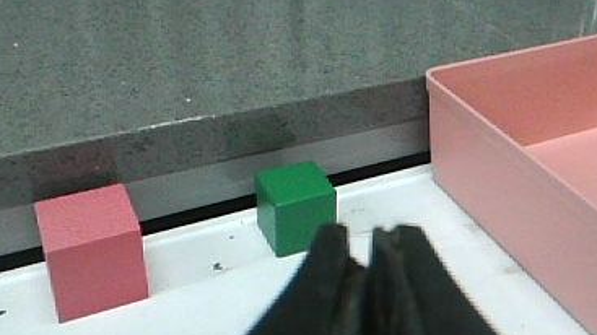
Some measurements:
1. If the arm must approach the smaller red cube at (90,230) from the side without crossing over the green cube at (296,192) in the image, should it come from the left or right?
left
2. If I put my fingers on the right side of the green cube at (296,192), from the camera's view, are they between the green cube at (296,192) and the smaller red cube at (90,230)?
no
